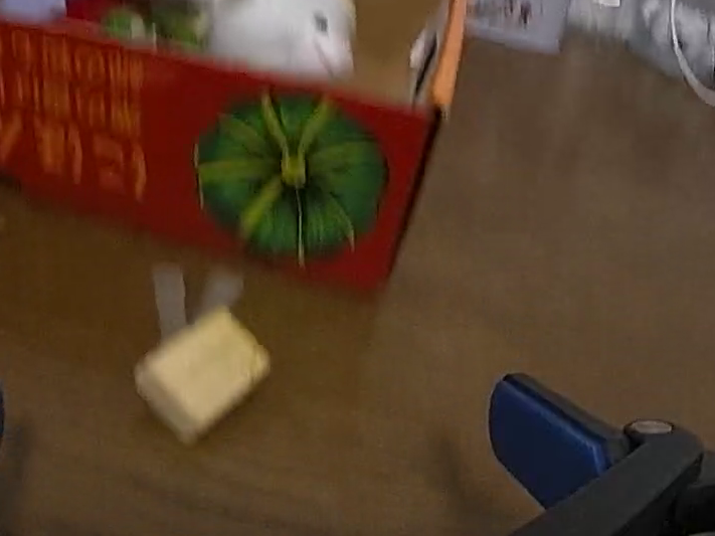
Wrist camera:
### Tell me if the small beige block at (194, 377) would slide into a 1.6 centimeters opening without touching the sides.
No

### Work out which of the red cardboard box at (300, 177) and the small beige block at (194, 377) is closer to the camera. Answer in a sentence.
Of the red cardboard box at (300, 177) and the small beige block at (194, 377), the camera is closer to the small beige block.

